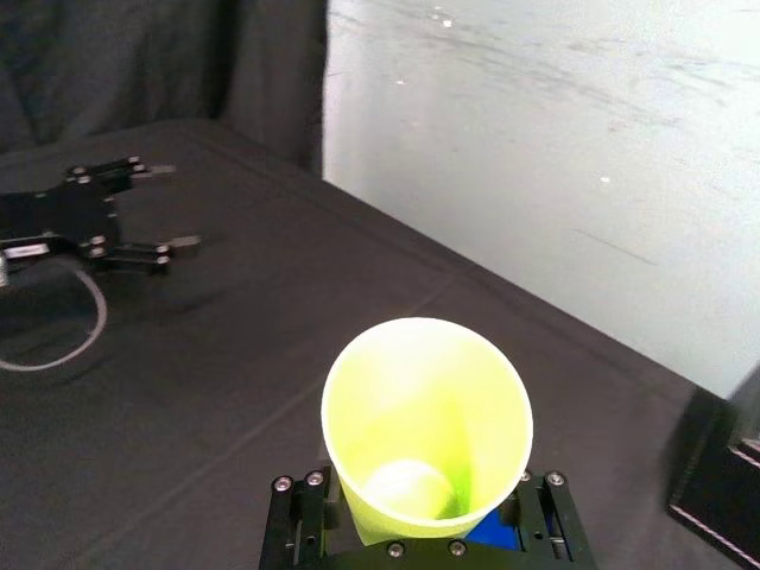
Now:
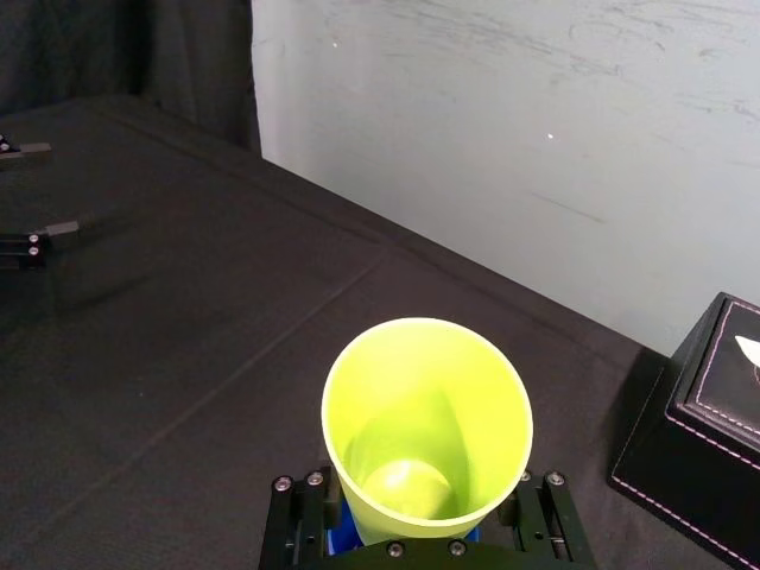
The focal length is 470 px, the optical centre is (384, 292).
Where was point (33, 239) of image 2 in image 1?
[163, 249]
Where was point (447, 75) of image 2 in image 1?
[507, 116]
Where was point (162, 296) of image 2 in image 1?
[248, 307]
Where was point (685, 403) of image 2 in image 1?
[750, 438]
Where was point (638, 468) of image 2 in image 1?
[699, 499]
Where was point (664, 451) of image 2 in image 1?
[727, 484]
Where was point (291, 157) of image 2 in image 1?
[346, 182]
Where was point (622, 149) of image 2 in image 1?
[677, 195]
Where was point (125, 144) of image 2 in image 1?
[208, 165]
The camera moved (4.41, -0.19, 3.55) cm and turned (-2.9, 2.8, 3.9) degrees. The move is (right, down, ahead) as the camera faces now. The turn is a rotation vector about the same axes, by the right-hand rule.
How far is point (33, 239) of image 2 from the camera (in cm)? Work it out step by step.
In image 1: (163, 249)
Lens distortion: small
With the camera's turn undone = (163, 249) rotated by (2.9, -2.8, -3.9) degrees = (130, 240)
Parallax in x = 130 - 33 = 97 px
Pixels from centre = 130 - 384 = -254 px
Depth = (focal length * move right - pixels from centre * move ahead) / parallax = (470 * 4.41 - (-254) * 3.55) / 97 = (2072.7 - (-901.7)) / 97 = 2974.4 / 97 = 30.7 cm
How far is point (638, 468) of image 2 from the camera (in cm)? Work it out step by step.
In image 1: (699, 499)
Lens distortion: small
With the camera's turn undone = (699, 499) rotated by (2.9, -2.8, -3.9) degrees = (673, 445)
Parallax in x = 673 - 638 = 35 px
Pixels from centre = 673 - 384 = 289 px
Depth = (focal length * move right - pixels from centre * move ahead) / parallax = (470 * 4.41 - 289 * 3.55) / 35 = (2072.7 - 1025.95) / 35 = 1046.75 / 35 = 29.9 cm
